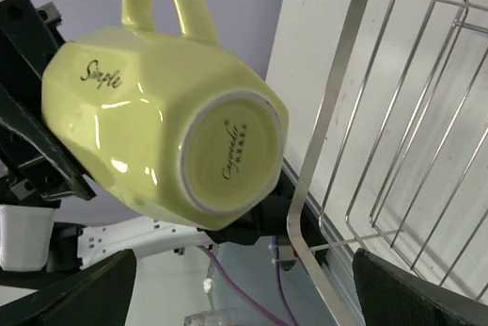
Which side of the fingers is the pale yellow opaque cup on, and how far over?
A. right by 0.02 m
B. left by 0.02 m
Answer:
B
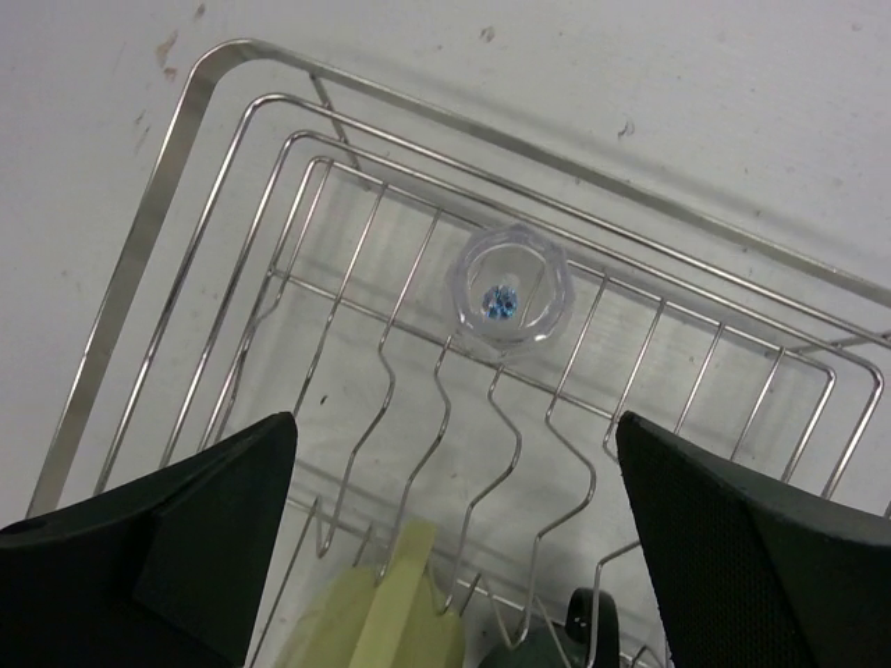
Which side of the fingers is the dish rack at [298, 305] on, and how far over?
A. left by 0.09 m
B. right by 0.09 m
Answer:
A
